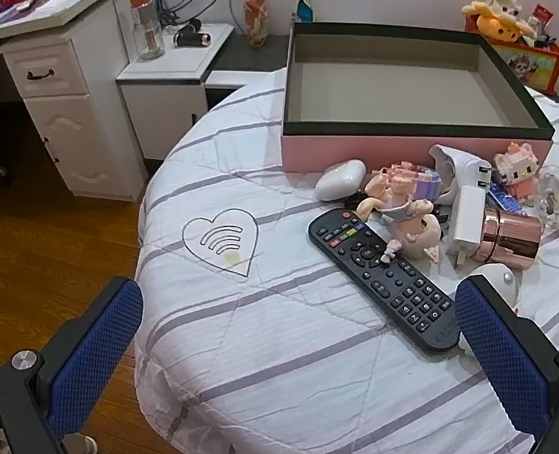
Prompt: Is pixel x=498, y=104 nearer the camera than pixel x=195, y=92, or is it the reverse?
Response: pixel x=498, y=104

Prompt: Estimate the camera's range to pixel x=285, y=303. (in centimeters)
Response: ~27.5 centimetres

Prompt: Give the depth of pixel x=302, y=40 relative to the camera. (in centimeters)
Response: ~47.2 centimetres

Prompt: Camera-wise, pixel x=436, y=115 or pixel x=348, y=74, which is closer?
Response: pixel x=436, y=115

Prompt: Next, the distance between pixel x=195, y=92 and pixel x=448, y=14. (in centimeters)
Response: ~91.0 centimetres

